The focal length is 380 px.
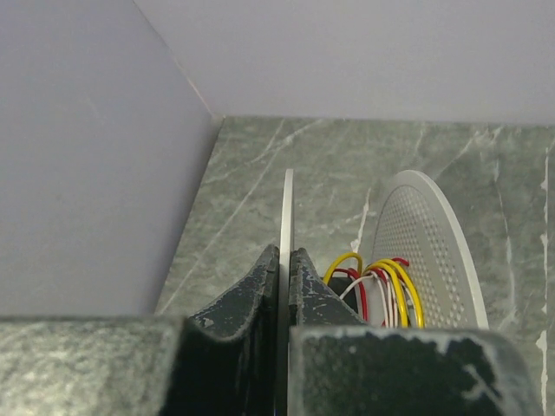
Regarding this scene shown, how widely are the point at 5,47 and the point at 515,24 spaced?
0.515 m

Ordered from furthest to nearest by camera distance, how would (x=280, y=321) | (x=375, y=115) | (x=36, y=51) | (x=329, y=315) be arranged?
(x=375, y=115) → (x=36, y=51) → (x=280, y=321) → (x=329, y=315)

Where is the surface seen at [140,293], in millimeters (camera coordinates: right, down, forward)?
(-203, 127, 570)

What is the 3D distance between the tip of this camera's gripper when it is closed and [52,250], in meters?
0.391

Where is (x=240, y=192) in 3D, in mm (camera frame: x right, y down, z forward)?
(-57, -24, 603)

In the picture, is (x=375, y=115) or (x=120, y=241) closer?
(x=120, y=241)

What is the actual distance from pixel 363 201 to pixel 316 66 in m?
0.200

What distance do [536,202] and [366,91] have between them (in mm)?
268

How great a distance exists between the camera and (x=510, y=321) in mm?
404

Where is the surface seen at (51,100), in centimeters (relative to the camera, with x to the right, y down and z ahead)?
(-24.5, -11.8, 42.4)

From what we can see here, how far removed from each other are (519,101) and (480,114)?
0.051m

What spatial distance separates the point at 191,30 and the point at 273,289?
0.519 m

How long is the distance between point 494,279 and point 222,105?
1.655 feet

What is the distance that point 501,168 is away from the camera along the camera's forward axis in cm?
47.6

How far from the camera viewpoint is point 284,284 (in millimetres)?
111

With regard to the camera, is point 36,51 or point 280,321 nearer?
point 280,321

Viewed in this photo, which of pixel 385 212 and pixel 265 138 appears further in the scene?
pixel 265 138

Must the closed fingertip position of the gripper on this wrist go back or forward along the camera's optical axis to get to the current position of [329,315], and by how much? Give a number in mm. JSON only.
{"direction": "back", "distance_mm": 68}

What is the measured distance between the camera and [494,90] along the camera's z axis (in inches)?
18.10

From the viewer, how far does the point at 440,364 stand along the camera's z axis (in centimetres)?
3.1

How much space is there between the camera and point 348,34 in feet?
1.486

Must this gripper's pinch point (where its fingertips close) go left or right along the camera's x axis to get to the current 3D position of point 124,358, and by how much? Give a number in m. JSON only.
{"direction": "left", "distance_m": 0.018}

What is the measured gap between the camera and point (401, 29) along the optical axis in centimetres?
42.4

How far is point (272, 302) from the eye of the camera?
0.321ft

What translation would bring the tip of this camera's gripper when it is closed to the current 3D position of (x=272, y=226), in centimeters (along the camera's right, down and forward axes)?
(-1.1, 0.9, 40.8)

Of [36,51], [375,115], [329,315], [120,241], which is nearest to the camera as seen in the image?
[329,315]

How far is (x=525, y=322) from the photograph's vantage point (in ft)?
1.305
